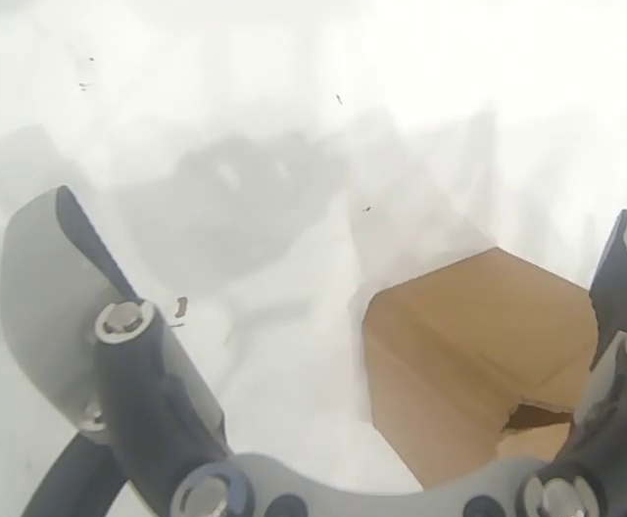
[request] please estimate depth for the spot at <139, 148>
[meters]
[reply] 0.143
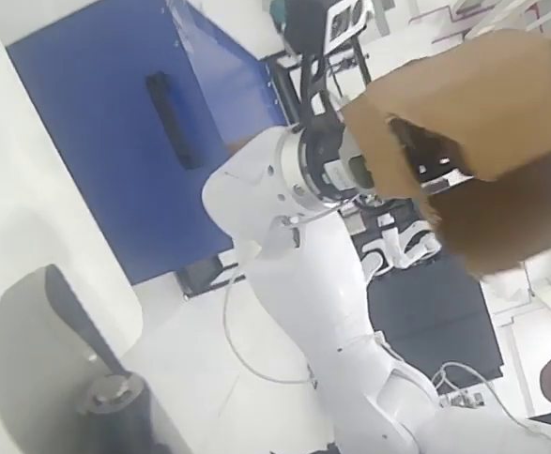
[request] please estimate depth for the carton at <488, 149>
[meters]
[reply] 0.153
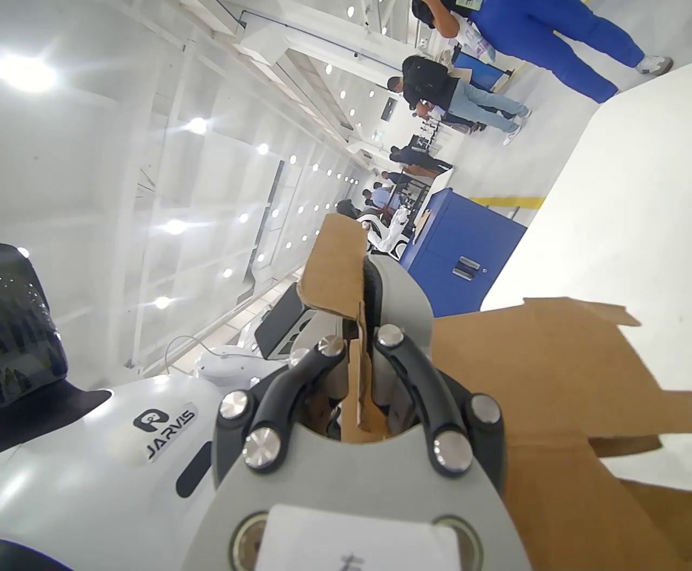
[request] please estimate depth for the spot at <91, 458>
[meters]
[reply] 0.233
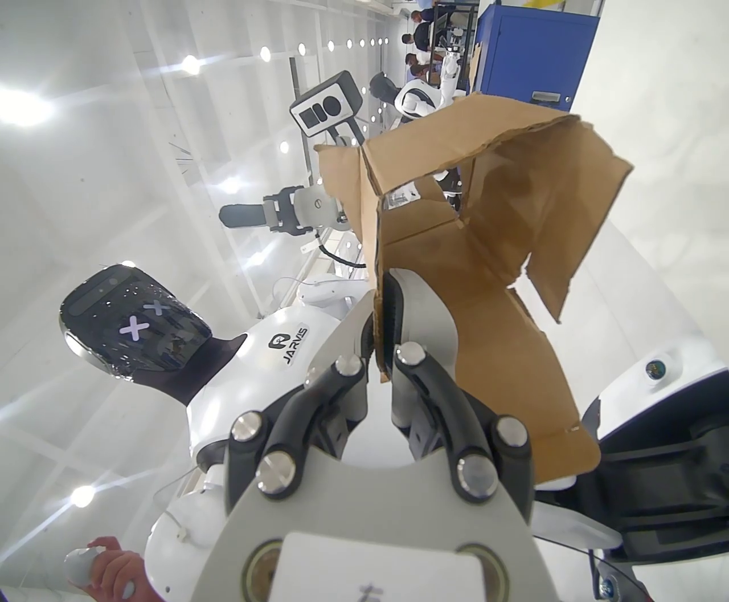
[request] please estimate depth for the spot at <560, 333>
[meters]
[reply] 1.525
